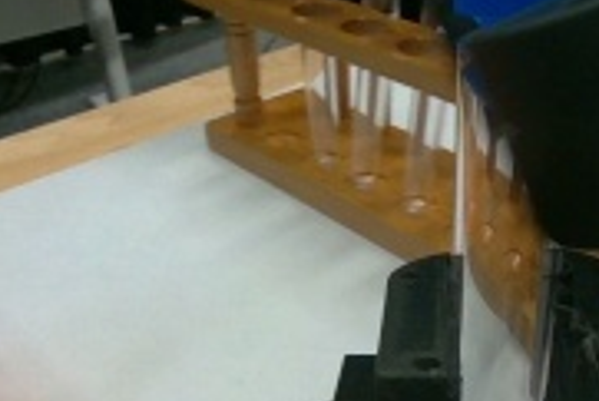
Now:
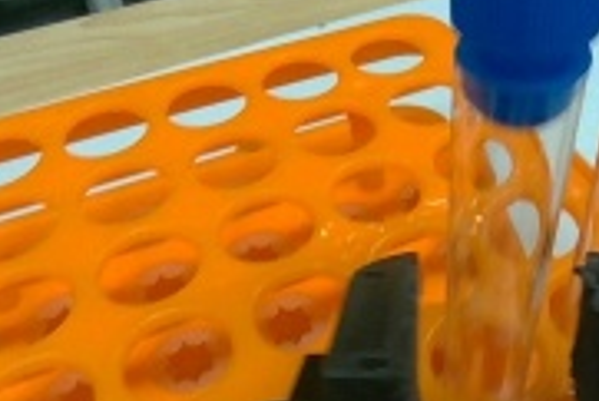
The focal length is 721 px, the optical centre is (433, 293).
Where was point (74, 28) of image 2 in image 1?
out of view
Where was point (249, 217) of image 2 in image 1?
out of view
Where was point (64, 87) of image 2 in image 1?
out of view
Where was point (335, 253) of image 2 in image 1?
out of view
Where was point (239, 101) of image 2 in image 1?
out of view
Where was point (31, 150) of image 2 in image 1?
out of view
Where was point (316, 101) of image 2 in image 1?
out of view
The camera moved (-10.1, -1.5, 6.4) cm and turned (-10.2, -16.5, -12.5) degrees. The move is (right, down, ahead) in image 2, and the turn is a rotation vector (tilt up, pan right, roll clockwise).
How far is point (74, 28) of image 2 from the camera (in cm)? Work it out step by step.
Match in image 1: out of view, so can't triangulate
Depth by eye ≈ 32.0 cm
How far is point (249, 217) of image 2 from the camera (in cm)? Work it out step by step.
Match in image 1: out of view, so can't triangulate
Depth by eye ≈ 14.0 cm
